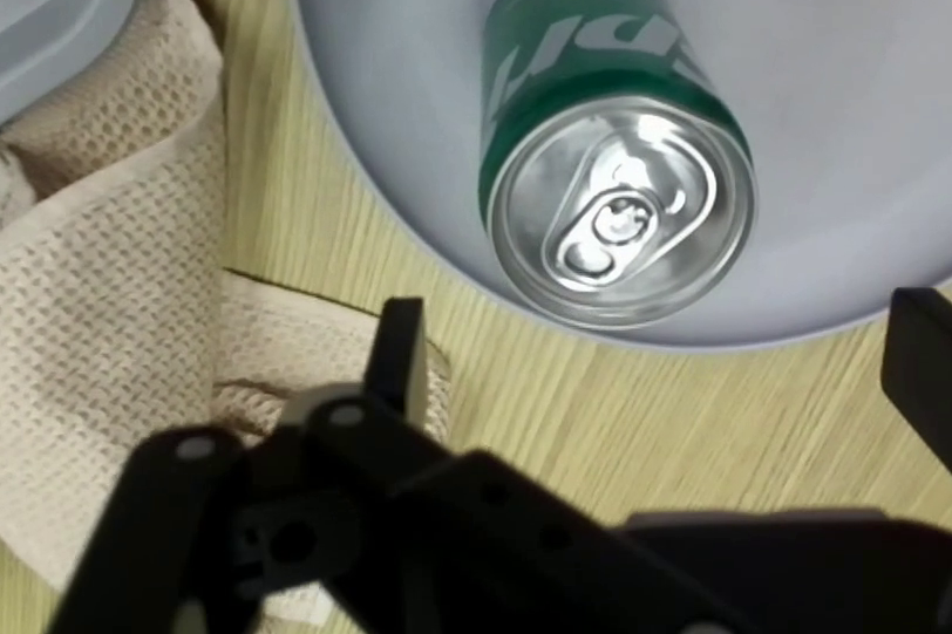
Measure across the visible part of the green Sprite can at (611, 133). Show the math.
Actual size ≈ 5.2 cm
Edges: (481, 213), (706, 77)
Apparent size = √((706 - 481)² + (213 - 77)²) = 263 px
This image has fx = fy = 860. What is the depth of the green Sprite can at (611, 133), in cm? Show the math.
Distance = focal length × actual size / apparent size = 860 × 5.2 / 263 = 17.0 cm
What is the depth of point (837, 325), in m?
0.30
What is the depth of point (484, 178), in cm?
17.4
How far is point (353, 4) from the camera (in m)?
0.25
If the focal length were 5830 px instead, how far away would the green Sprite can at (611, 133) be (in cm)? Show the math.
Distance = focal length × actual size / apparent size = 5830 × 5.2 / 263 = 115.3 cm
